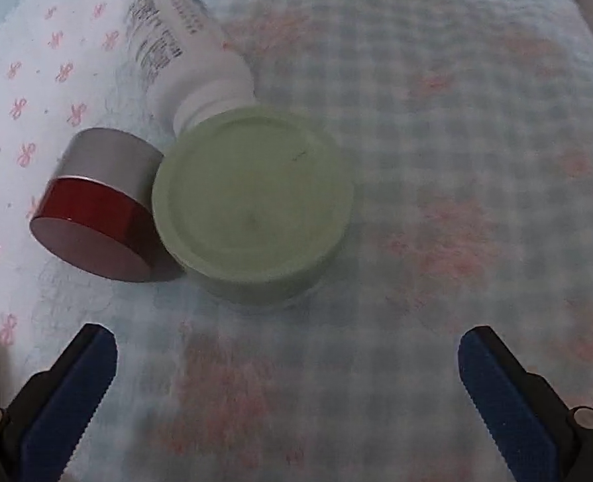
[INFO] white bottle (x, y): (x=177, y=45)
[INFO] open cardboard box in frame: no
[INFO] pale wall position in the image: not in the image
[INFO] lens-to-red-lidded silver jar distance: 13.0 cm
[INFO] lens-to-pale green jar at (x=251, y=192) distance: 13.7 cm
